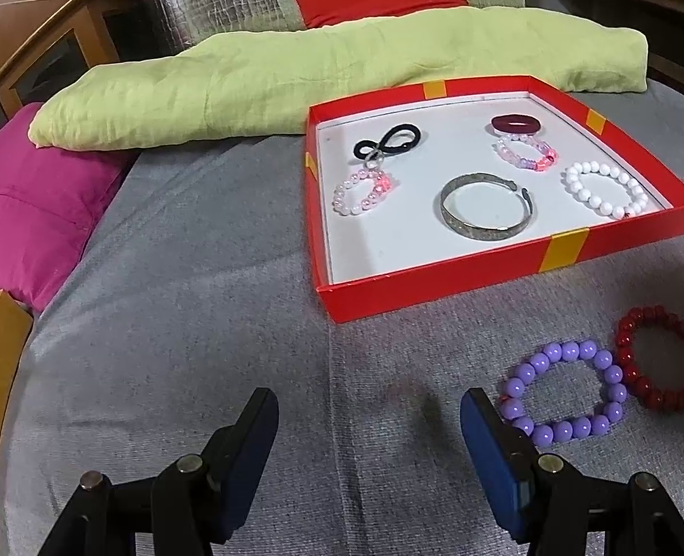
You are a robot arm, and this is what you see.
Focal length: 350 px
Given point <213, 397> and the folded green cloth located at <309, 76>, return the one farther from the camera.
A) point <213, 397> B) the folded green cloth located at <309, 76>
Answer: B)
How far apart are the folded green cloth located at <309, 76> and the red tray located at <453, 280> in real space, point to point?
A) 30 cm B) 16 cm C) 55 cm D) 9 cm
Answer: A)
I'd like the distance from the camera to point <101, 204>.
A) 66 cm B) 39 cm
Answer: B)
